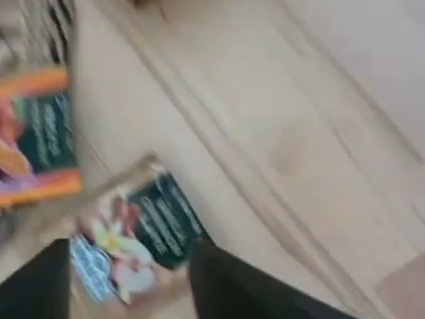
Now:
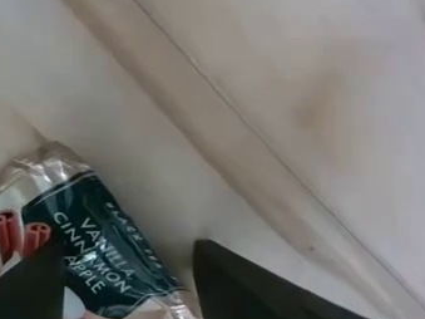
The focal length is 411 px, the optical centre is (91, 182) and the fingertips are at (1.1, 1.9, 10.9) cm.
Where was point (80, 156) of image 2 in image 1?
[165, 163]
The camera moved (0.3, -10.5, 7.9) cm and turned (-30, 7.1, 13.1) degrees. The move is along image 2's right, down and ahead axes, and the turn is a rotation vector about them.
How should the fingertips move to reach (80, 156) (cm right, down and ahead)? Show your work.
Same point in image 1: (165, 163)
Lens distortion: small
Corrected for the turn = (165, 163) rotated by (30, -7.1, -13.1) degrees = (86, -92)
Parallax in y = -92 - 156 = -248 px
Pixels from centre = -92 - 182 = -274 px
Depth = (focal length · move down - pixels from centre · move ahead) / parallax = (411 · (-10.5) - (-274) · 7.9) / (-248) = (-4315.5 - (-2164.6)) / (-248) = -2150.9 / (-248) = 8.7 cm
Right of the camera = (x - centre x) · depth / focal length = (80 - 91) · 8.7 / 411 = -0.2 cm
Down from the camera = (y - centre y) · depth / focal length = (156 - 182) · 8.7 / 411 = -0.6 cm
Offset = (right, down, depth) - fingertips = (-0.2, -0.6, 8.7) - (1.1, 1.9, 10.9) = (-1.3, -2.5, -2.2) cm
Between the fingers? no
